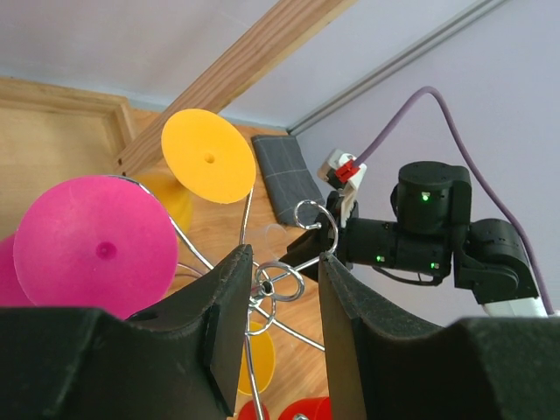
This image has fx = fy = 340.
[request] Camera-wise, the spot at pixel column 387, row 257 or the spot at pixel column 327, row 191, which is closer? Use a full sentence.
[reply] In this photo, of the spot at pixel column 387, row 257 and the spot at pixel column 327, row 191, the one closer to the camera is the spot at pixel column 387, row 257.
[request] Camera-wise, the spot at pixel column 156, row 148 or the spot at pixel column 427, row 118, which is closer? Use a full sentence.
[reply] In this photo, of the spot at pixel column 156, row 148 and the spot at pixel column 427, row 118, the one closer to the camera is the spot at pixel column 156, row 148.
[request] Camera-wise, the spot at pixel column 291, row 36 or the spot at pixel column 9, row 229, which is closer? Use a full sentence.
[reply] In this photo, of the spot at pixel column 291, row 36 and the spot at pixel column 9, row 229, the one closer to the camera is the spot at pixel column 291, row 36.
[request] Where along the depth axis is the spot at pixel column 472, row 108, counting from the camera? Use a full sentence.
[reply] The depth of the spot at pixel column 472, row 108 is 788mm.
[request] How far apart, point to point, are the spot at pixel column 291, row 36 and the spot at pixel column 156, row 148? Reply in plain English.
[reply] Straight-line distance, the spot at pixel column 291, row 36 to the spot at pixel column 156, row 148: 252mm.
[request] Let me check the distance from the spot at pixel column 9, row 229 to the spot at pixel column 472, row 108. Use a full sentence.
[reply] A string stretched from the spot at pixel column 9, row 229 to the spot at pixel column 472, row 108 would measure 899mm.
